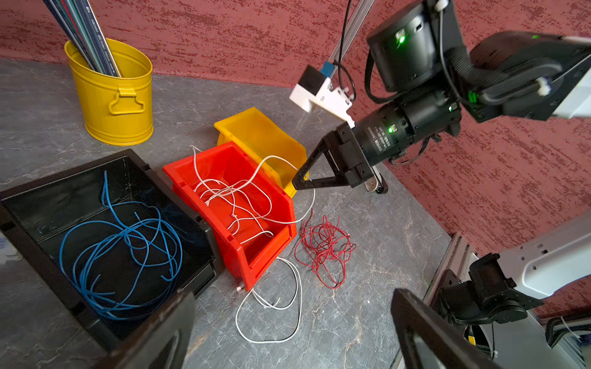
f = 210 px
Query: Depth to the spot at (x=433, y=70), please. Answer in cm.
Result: roughly 20.4 cm
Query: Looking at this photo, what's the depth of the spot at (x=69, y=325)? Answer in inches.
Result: roughly 8.0 in
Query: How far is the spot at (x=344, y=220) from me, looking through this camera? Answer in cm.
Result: roughly 47.7 cm
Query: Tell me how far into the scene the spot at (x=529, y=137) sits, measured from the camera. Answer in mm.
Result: roughly 532 mm
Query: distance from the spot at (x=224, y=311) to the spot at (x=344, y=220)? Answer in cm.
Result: roughly 30.4 cm
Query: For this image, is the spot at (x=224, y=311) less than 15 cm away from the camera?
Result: no
